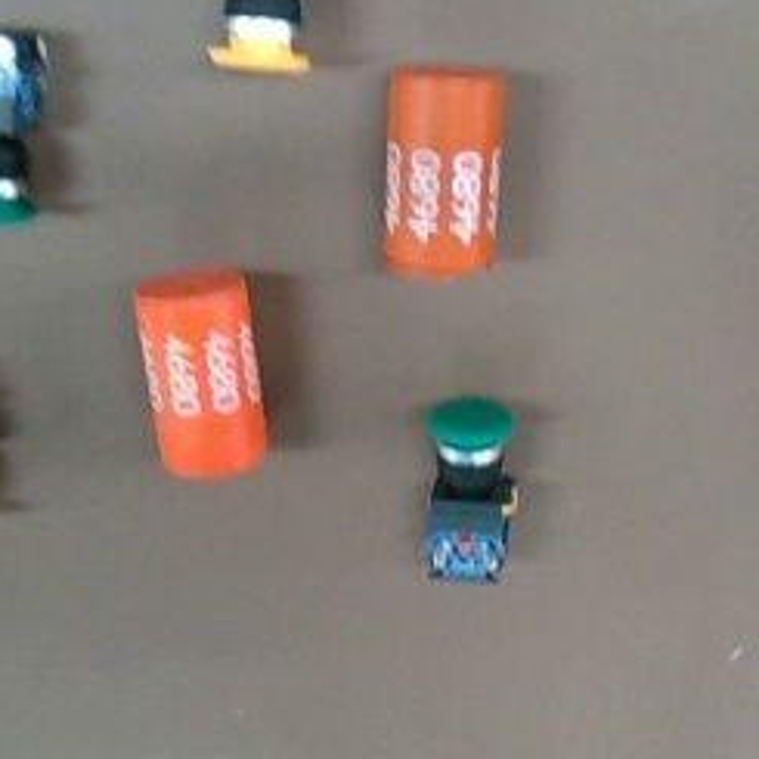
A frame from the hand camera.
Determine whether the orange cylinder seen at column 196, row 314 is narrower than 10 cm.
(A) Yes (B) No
(A)

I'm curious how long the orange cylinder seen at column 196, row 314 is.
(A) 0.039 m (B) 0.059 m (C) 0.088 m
(C)

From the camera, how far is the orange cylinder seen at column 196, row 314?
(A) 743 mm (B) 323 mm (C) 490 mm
(C)

